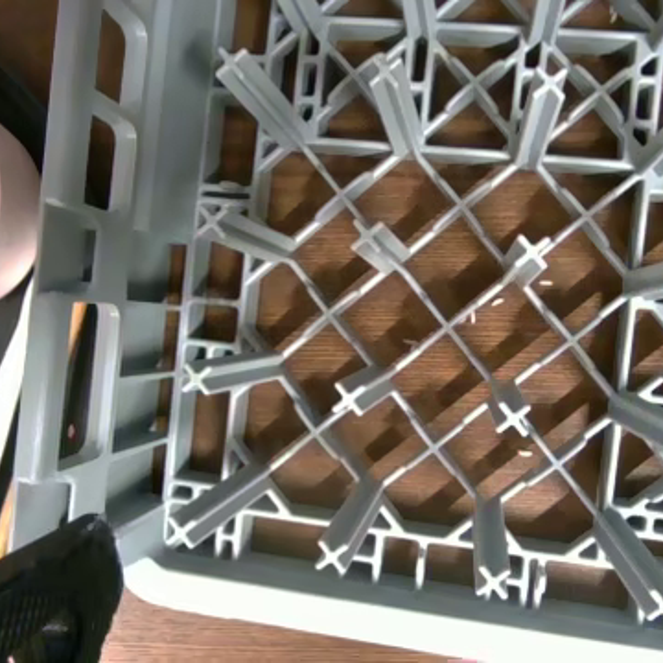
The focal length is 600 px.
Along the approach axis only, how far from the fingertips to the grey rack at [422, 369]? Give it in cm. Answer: Close to 17.9 cm.
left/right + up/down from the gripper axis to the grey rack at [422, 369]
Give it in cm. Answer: Shift 1.0 cm right and 6.4 cm down.
